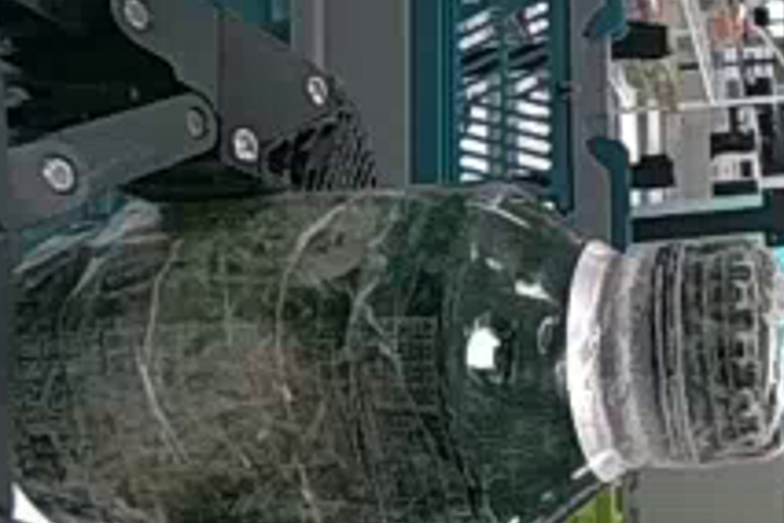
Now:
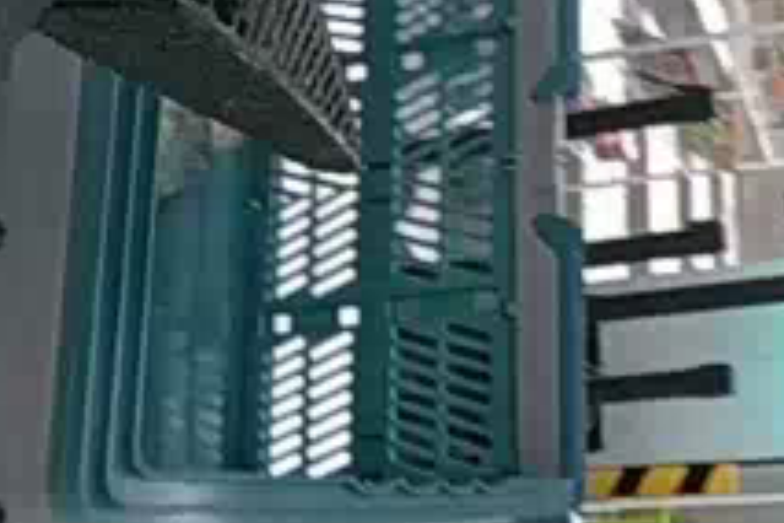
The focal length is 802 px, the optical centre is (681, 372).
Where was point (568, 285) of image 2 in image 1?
[619, 200]
